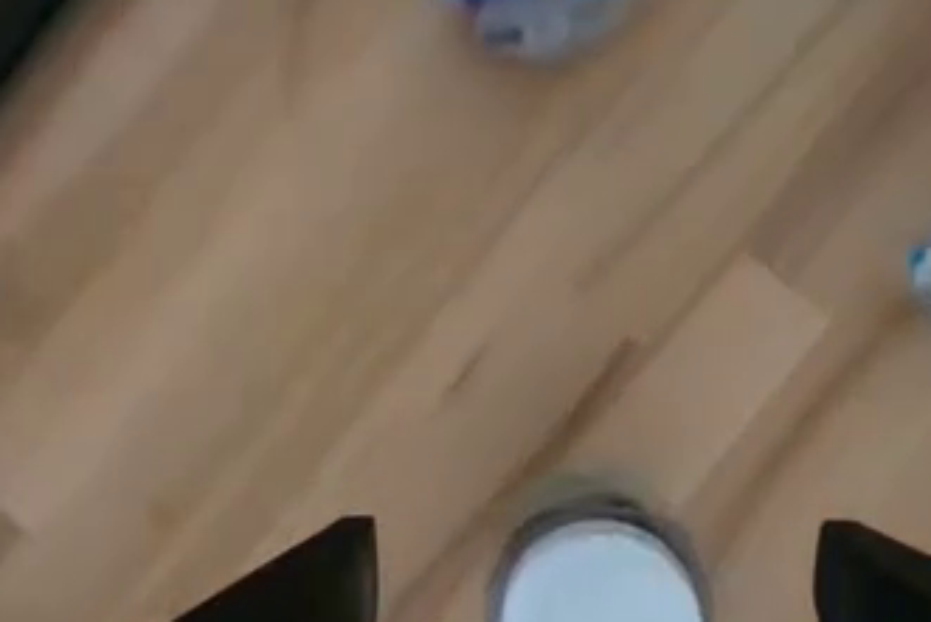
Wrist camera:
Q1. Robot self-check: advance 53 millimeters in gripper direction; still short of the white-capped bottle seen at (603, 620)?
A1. yes

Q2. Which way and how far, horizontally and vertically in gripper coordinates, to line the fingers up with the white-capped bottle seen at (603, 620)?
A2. right 8 millimeters, down 69 millimeters

